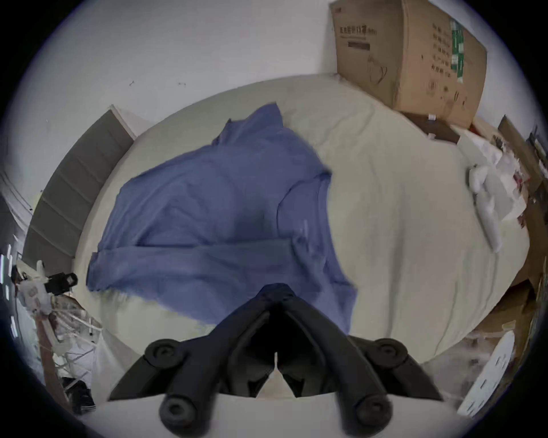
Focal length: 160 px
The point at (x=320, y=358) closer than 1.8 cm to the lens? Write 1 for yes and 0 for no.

0

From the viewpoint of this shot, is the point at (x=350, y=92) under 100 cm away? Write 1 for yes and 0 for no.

1

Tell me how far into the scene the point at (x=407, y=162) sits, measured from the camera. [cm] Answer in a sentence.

The point at (x=407, y=162) has a depth from the camera of 24.4 cm.

